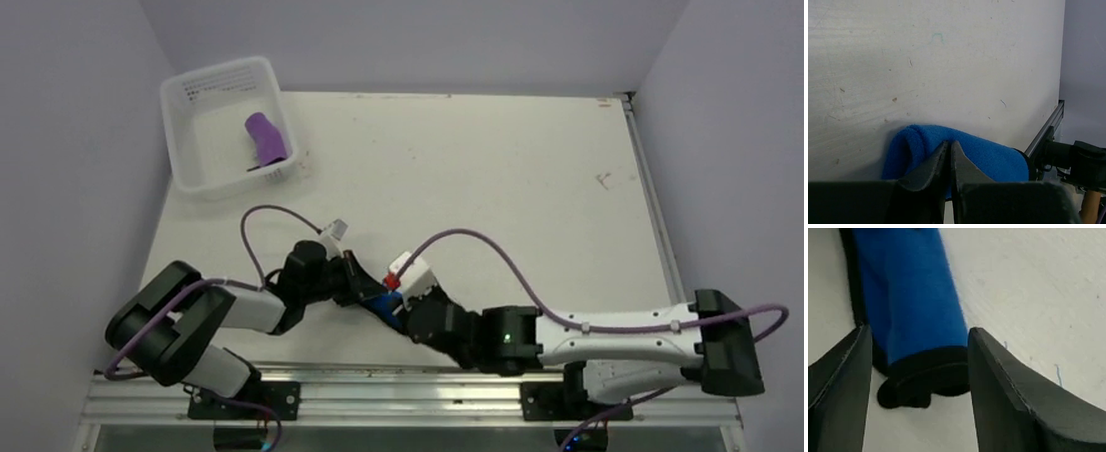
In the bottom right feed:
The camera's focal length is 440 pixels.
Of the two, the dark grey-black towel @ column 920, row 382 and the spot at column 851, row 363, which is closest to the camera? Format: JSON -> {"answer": "spot at column 851, row 363"}
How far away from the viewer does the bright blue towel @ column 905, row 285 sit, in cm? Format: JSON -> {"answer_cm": 24.8}
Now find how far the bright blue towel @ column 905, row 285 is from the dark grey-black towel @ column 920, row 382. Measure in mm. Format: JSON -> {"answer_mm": 56}
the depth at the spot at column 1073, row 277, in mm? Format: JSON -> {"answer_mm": 314}
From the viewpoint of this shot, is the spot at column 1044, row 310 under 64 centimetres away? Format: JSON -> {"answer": true}
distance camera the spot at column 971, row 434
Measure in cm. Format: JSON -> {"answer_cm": 29.8}
